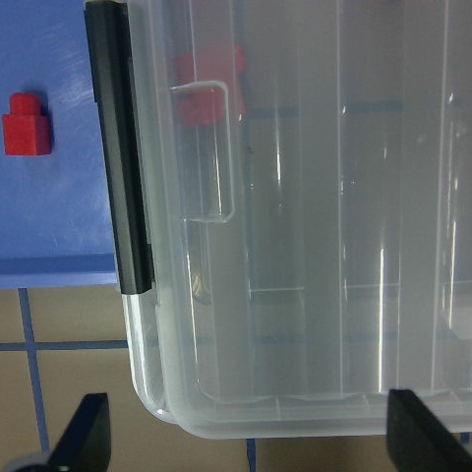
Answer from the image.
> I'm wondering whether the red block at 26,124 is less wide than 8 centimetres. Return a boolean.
True
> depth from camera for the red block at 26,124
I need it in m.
Roughly 0.420 metres.
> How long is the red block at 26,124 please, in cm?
6.0 centimetres, roughly.
